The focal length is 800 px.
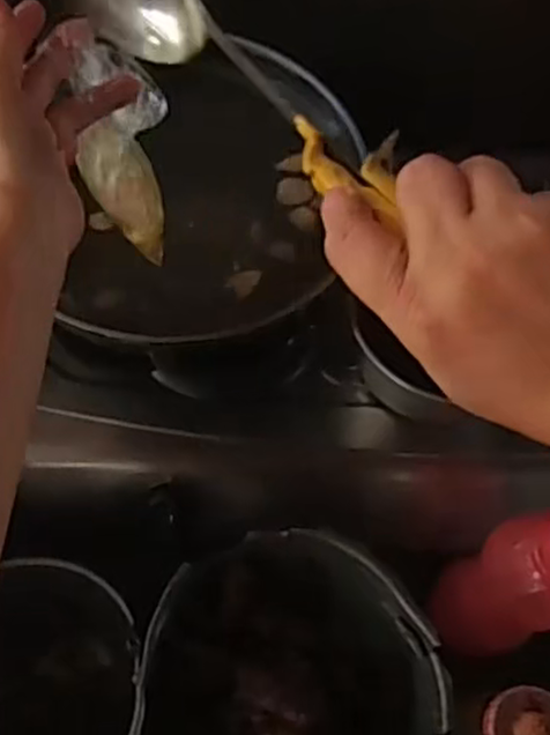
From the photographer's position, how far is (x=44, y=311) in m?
0.391

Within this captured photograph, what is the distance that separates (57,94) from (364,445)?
0.395 m

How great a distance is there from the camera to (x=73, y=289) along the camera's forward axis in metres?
0.609

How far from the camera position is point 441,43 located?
2.599 ft

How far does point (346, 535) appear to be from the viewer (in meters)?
0.640

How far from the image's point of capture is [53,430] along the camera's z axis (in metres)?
0.721

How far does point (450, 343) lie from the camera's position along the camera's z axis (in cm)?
28.2

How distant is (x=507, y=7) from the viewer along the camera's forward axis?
758 millimetres

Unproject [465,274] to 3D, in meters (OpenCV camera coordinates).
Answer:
(0.062, -0.029, 0.275)

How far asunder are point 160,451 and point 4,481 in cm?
36.3

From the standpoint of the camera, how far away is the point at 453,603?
0.685 meters

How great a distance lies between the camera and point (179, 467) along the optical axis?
67.9cm

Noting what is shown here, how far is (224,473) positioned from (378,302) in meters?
0.411

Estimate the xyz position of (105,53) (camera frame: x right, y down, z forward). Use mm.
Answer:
(-104, -187, 496)

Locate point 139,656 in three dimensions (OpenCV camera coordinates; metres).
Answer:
(-0.102, 0.218, 0.577)

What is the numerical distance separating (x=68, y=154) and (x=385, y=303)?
26.0cm
